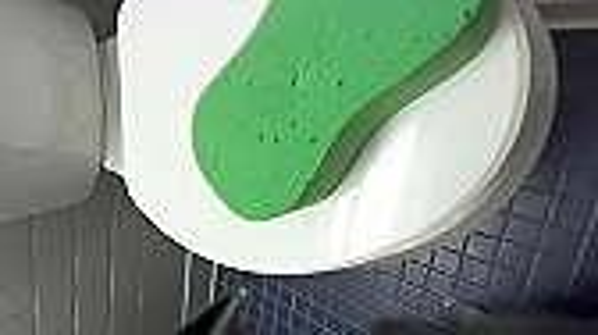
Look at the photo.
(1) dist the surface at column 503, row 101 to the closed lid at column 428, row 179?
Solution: The 3D distance between the surface at column 503, row 101 and the closed lid at column 428, row 179 comes to 6.5 centimeters.
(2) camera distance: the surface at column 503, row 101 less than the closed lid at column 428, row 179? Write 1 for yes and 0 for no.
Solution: 1
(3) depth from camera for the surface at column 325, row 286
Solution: From the lens, the surface at column 325, row 286 is about 81.3 centimeters away.
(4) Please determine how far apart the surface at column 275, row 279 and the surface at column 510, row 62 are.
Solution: The distance from the surface at column 275, row 279 to the surface at column 510, row 62 is 84.7 centimeters.
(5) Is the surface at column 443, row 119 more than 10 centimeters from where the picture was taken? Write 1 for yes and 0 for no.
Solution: 1
